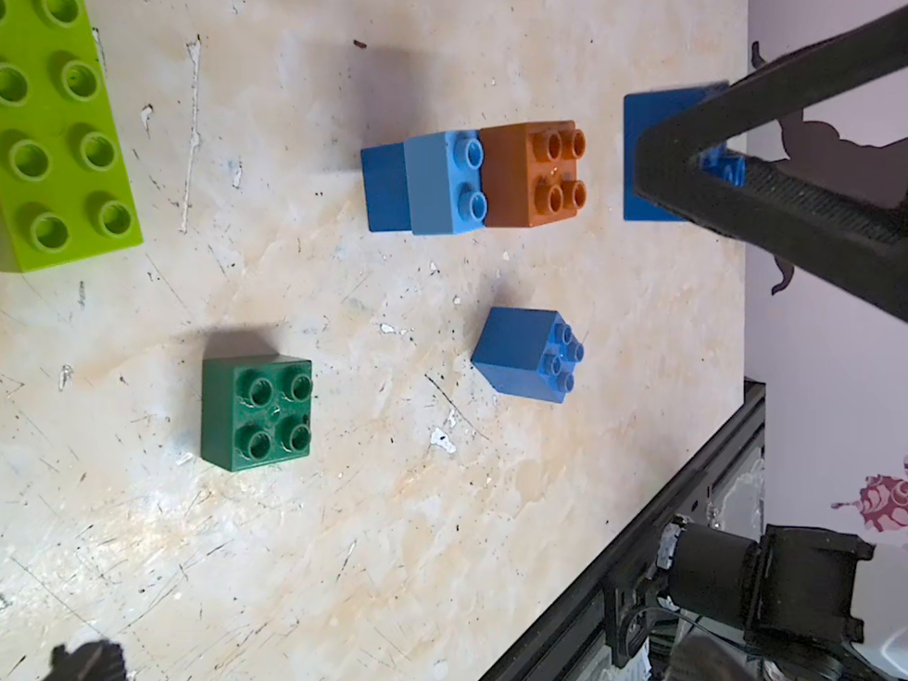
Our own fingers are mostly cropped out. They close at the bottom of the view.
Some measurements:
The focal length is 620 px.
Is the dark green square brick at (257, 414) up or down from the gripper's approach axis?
down
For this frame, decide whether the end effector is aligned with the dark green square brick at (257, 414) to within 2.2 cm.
No
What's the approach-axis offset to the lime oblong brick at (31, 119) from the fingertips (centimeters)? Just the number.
9.1
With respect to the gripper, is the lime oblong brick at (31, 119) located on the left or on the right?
left
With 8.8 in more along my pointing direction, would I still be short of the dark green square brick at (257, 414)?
No
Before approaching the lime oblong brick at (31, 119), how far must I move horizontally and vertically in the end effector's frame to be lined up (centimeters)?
left 8.5 / up 6.2
